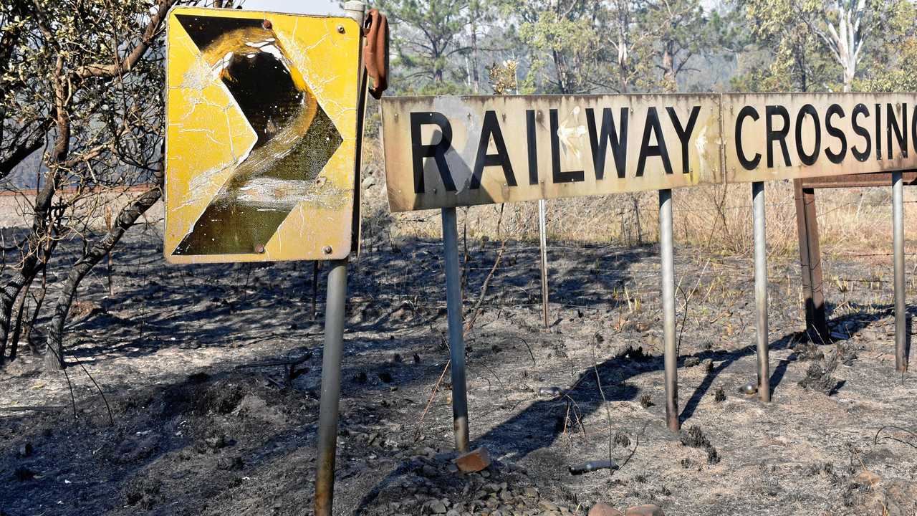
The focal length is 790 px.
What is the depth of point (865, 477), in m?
3.783
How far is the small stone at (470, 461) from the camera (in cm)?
367.4
